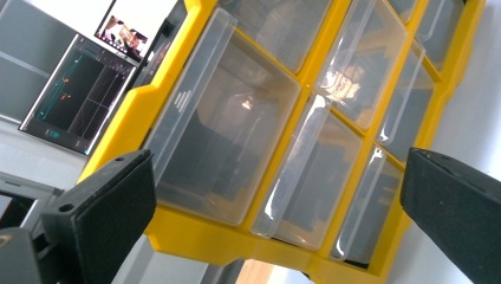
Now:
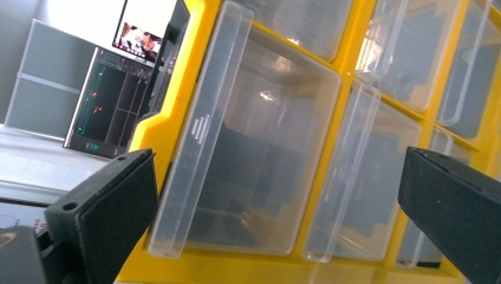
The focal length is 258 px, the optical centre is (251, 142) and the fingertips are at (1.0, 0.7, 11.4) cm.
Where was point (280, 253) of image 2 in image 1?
[231, 223]
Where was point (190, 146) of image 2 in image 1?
[172, 112]
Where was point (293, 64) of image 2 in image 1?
[265, 71]
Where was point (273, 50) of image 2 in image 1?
[251, 57]
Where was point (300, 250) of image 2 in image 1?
[248, 226]
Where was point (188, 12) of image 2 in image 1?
[186, 11]
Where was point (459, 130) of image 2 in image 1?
[392, 150]
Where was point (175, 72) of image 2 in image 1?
[168, 55]
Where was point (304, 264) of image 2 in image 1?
[250, 237]
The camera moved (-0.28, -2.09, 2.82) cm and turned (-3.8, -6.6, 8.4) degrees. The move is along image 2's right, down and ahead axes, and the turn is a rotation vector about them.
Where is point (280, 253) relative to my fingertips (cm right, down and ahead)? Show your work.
Same point in image 1: (231, 223)
Lens distortion: small
With the camera's turn undone = (231, 223) rotated by (3.8, 6.6, -8.4) degrees = (271, 204)
Parallax in y = 204 - 253 = -49 px
Pixels from centre = 204 - 142 = 62 px
Depth = (focal length * move down - pixels from centre * move ahead) / parallax = (258 * (-2.09) - 62 * 2.82) / (-49) = (-539.22 - 174.84) / (-49) = -714.06 / (-49) = 14.6 cm
Right of the camera = (x - centre x) * depth / focal length = (280 - 251) * 14.6 / 258 = 1.6 cm
Down from the camera = (y - centre y) * depth / focal length = (253 - 142) * 14.6 / 258 = 6.3 cm
From the fingertips = (right, down, depth) - fingertips = (1.6, 6.3, 14.6) - (1.0, 0.7, 11.4) = (0.6, 5.6, 3.2) cm
Between the fingers? no
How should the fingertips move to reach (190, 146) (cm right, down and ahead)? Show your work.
Same point in image 1: (172, 112)
Lens distortion: small
With the camera's turn undone = (172, 112) rotated by (3.8, 6.6, -8.4) degrees = (198, 105)
Parallax in y = 105 - 146 = -41 px
Pixels from centre = 105 - 142 = -37 px
Depth = (focal length * move down - pixels from centre * move ahead) / parallax = (258 * (-2.09) - (-37) * 2.82) / (-41) = (-539.22 - (-104.34)) / (-41) = -434.88 / (-41) = 10.6 cm
Right of the camera = (x - centre x) * depth / focal length = (190 - 251) * 10.6 / 258 = -2.5 cm
Down from the camera = (y - centre y) * depth / focal length = (146 - 142) * 10.6 / 258 = 0.2 cm
From the fingertips = (right, down, depth) - fingertips = (-2.5, 0.2, 10.6) - (1.0, 0.7, 11.4) = (-3.5, -0.5, -0.8) cm
Between the fingers? maybe
